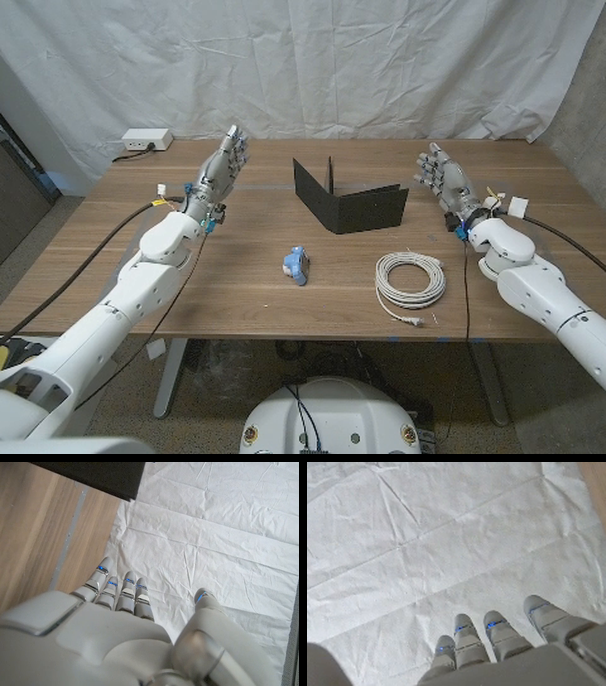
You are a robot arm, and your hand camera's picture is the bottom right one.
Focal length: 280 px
How far from the surface at (447, 523) is the surface at (470, 481), in cm?
8.7 centimetres
Give me the range from the camera to the surface at (567, 529). Report lengths in cm.
53.3 centimetres
What's the z-distance of the surface at (325, 630) from the camera, in cm?
59.1 centimetres
What is the depth value of the surface at (470, 481), in cm?
58.5 centimetres
